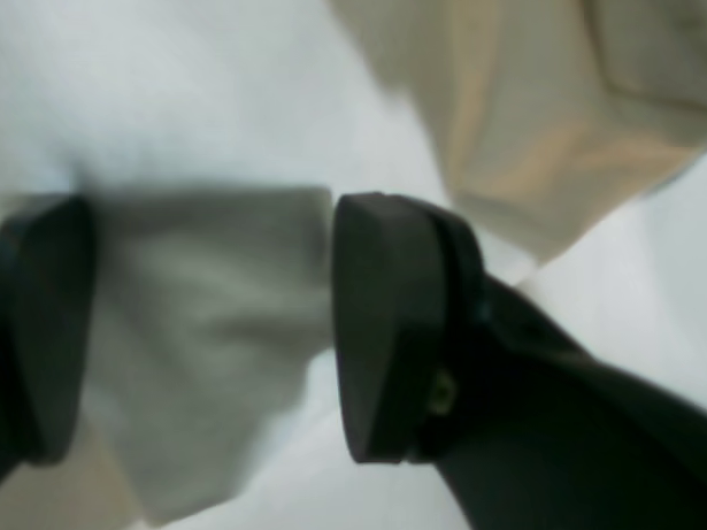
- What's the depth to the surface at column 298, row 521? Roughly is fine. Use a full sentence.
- From the lens, the surface at column 298, row 521 is about 6 inches away.
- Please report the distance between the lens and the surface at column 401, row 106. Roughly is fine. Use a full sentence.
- The distance from the camera to the surface at column 401, row 106 comes out to 5 inches.
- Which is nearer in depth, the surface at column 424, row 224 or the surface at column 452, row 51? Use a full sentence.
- Of the two, the surface at column 424, row 224 and the surface at column 452, row 51, the one nearest the camera is the surface at column 424, row 224.
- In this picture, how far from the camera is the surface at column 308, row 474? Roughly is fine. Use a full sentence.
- Along the camera's viewing axis, the surface at column 308, row 474 is 6 inches out.
